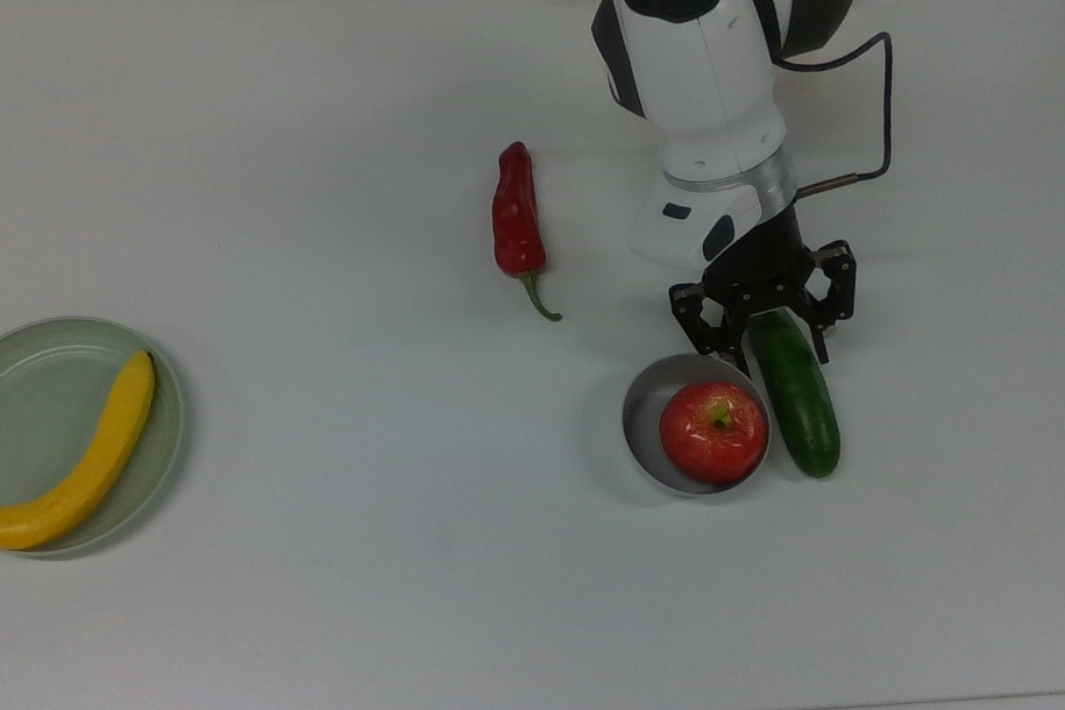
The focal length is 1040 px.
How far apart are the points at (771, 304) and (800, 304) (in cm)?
2.2
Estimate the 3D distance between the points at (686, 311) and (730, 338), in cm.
4.7
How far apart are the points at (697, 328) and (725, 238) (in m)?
0.135
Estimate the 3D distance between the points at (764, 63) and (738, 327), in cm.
23.2
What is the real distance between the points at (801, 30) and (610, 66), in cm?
13.7
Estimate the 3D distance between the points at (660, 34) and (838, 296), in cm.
27.8
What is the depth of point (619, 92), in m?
0.740
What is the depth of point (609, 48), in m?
0.726
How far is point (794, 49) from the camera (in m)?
0.749
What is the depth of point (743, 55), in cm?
64.7
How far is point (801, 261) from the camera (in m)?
0.779
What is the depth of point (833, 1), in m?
0.715
